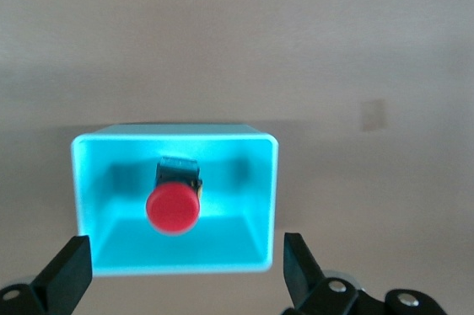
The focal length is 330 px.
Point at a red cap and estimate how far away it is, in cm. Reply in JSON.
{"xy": [172, 205], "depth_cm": 23.1}
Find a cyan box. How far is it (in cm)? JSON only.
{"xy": [116, 157], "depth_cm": 30.6}
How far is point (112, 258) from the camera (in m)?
0.260
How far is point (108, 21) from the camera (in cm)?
28.4
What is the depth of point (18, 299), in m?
0.101
